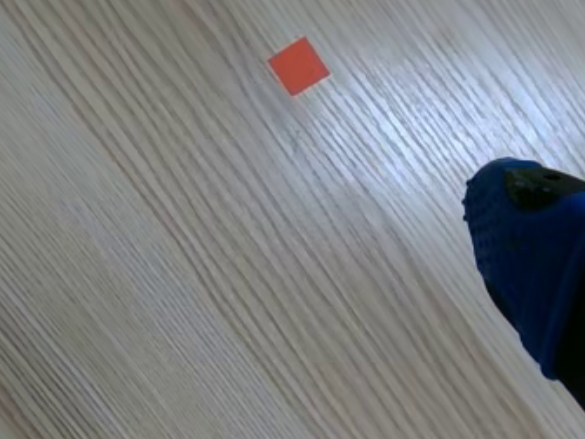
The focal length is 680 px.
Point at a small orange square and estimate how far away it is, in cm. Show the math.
Position in the image: (298, 65)
Edge pixels: (279, 81), (318, 55)
Size in the image = sqrt((318 - 279)^2 + (81 - 55)^2) = 47 px
Real size: about 2.1 cm
Distance from the camera = focal length * real size / size in the image = 680 * 2.1 / 47 = 30.4 cm
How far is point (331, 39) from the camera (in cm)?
29.7
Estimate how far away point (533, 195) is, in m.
0.095
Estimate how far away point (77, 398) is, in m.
0.261
